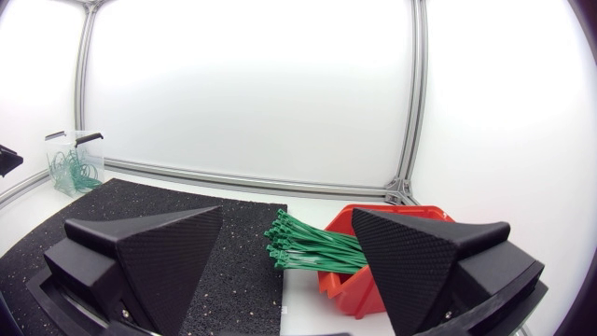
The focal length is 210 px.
How far does the camera sit from the red box at (359, 284)? Use centimeters. Round it.
21 centimeters

Which of the point at (194, 128) and the point at (328, 303) is the camera farther from?
The point at (194, 128)

Say whether the point at (441, 56) sits closer to the lens than the point at (154, 166) does.
Yes

Distance, the red box at (359, 284) to the point at (381, 303)? Use centimeters. Round it.
7 centimeters

Estimate the distance from the camera to the point at (439, 9). Use centimeters. Round it.
39 centimeters

The point at (272, 55) from the point at (154, 166), distance? Use centimeters. Round it.
55 centimeters

